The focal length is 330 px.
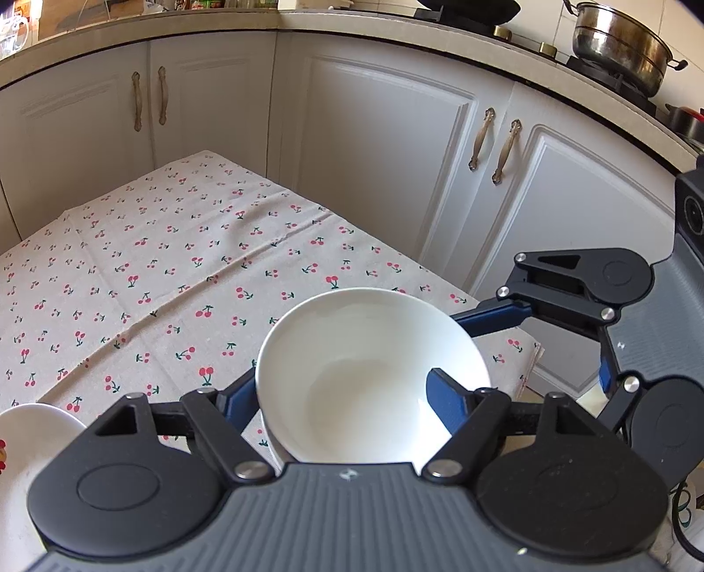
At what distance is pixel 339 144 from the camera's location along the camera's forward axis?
0.79 meters

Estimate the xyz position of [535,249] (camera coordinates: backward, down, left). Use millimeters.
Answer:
(-607, -98, -394)

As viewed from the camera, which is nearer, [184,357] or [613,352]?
[613,352]

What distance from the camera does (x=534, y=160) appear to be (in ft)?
1.69

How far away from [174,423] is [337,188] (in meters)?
0.86

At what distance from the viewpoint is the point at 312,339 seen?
6.77 inches

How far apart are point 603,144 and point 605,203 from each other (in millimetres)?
115

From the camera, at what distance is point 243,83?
71.4 centimetres

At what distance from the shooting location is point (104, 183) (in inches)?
22.08

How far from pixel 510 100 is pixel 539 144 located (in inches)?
3.88

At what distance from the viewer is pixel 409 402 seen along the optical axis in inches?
6.79

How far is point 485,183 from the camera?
0.61 meters

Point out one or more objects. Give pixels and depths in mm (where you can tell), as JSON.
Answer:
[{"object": "white bowl", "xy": [369, 374], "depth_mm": 178}, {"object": "white flowered plate", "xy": [26, 435]}]

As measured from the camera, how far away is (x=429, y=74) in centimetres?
54.9

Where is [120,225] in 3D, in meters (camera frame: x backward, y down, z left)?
(-0.346, -0.091, 0.297)

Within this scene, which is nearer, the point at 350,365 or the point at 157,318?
the point at 350,365

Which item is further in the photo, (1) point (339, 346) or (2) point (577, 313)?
(1) point (339, 346)

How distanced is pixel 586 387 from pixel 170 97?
4.173 ft
